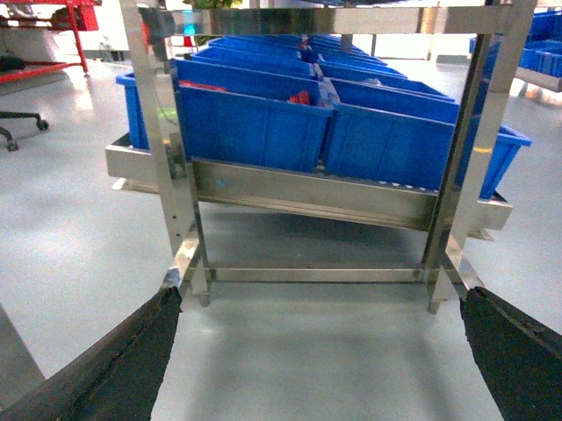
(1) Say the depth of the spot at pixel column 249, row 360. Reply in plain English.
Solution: The camera depth at the spot at pixel column 249, row 360 is 75.6 centimeters.
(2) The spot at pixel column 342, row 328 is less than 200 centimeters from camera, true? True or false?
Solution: True.
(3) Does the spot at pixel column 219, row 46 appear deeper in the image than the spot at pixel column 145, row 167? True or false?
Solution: True.
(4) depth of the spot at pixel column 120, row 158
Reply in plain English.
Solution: From the lens, the spot at pixel column 120, row 158 is about 80.0 centimeters away.
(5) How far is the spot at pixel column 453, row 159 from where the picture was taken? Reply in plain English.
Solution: The estimated depth of the spot at pixel column 453, row 159 from the camera is 73.6 centimeters.
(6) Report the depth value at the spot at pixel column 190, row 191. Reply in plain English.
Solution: The spot at pixel column 190, row 191 has a depth from the camera of 72.4 centimeters.
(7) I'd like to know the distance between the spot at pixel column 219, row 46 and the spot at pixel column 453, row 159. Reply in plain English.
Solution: The actual distance between the spot at pixel column 219, row 46 and the spot at pixel column 453, row 159 is close to 126.1 centimeters.
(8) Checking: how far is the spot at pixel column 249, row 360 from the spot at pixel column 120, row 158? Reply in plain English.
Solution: The vector from the spot at pixel column 249, row 360 to the spot at pixel column 120, row 158 has a length of 53.8 centimeters.
